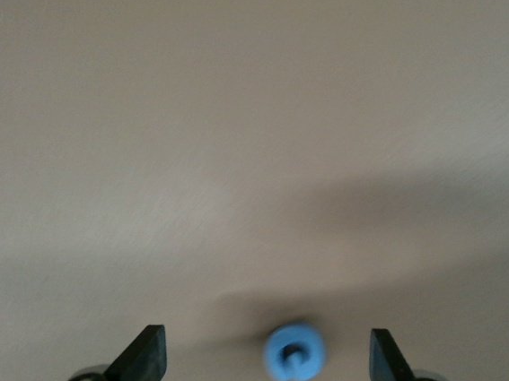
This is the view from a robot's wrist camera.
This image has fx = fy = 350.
From the fingertips, how far forward (along the gripper axis) is the round blue letter located at column 294, row 350?
Options: 0.036 m | 0.020 m | 0.011 m
Answer: 0.036 m
does the gripper's pointing line pass within 0.04 m of the round blue letter located at column 294, row 350
Options: Yes | No
Answer: Yes
